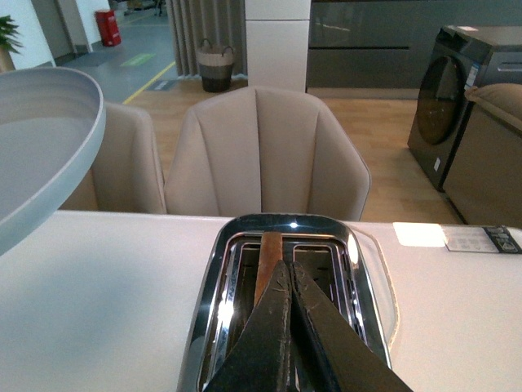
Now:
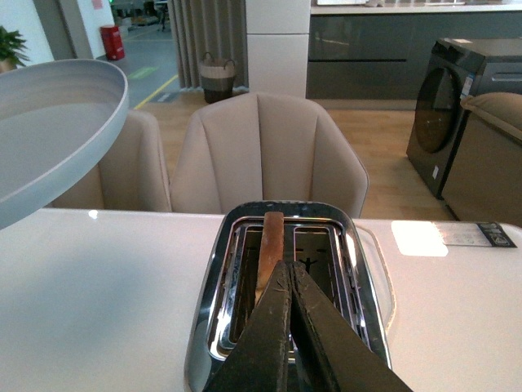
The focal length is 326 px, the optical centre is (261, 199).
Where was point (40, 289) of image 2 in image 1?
[29, 298]
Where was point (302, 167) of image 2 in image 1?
[302, 164]
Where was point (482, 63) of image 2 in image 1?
[488, 52]
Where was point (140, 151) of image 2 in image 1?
[134, 149]
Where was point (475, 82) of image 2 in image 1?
[480, 72]
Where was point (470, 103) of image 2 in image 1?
[474, 94]
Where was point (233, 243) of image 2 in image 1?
[229, 262]
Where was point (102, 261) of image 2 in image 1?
[94, 268]
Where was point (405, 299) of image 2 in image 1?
[408, 310]
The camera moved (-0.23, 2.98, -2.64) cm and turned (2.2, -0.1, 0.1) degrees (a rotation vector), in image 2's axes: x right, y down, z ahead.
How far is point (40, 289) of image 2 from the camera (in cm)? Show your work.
In image 1: (29, 298)
Lens distortion: small
Corrected for the turn = (29, 298) rotated by (-2.2, 0.1, -0.1) degrees = (27, 312)
Parallax in y = 312 - 289 = 23 px
Pixels from centre = 312 - 199 = 113 px
Depth = (focal length * move down - pixels from centre * move ahead) / parallax = (326 * 2.98 - 113 * (-2.64)) / 23 = (971.48 - (-298.32)) / 23 = 1269.8 / 23 = 55.2 cm
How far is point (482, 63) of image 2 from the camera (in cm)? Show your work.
In image 1: (488, 52)
Lens distortion: small
Corrected for the turn = (488, 52) rotated by (-2.2, 0.1, -0.1) degrees = (485, 66)
Parallax in x = 485 - 482 = 3 px, too small to triangulate
Depth ≈ 164.6 cm
